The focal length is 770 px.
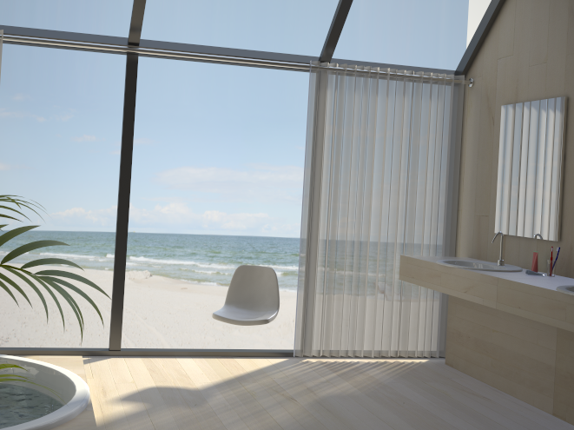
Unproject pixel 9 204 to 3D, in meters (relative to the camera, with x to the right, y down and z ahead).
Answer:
(-5.34, -0.19, 14.48)

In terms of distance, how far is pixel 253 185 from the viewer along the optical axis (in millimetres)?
15676

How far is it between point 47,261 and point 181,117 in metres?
14.1

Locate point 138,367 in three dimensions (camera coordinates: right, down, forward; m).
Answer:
(-0.95, 0.98, 4.91)

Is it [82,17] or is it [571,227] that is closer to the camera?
[571,227]

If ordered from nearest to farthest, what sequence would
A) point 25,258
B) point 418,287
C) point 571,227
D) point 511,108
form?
point 571,227 < point 511,108 < point 418,287 < point 25,258

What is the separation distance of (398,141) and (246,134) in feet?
33.4

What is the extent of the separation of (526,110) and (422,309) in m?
1.62

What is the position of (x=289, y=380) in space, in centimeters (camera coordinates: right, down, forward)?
(1, 103, 491)

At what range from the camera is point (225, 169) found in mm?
15594

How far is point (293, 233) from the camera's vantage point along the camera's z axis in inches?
621

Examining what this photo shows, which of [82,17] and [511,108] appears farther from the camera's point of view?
[82,17]

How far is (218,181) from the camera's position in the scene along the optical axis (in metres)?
15.6

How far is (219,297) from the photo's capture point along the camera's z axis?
1569 centimetres

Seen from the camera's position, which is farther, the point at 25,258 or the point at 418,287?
the point at 25,258

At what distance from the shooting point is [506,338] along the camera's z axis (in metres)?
5.02

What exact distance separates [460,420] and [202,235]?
38.0 ft

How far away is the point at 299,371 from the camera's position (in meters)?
5.16

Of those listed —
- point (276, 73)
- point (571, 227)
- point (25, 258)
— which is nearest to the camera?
point (571, 227)

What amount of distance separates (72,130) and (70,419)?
40.0 ft

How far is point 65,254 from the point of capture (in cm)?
1495

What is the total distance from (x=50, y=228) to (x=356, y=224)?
34.7 feet

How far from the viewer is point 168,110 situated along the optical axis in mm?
15353
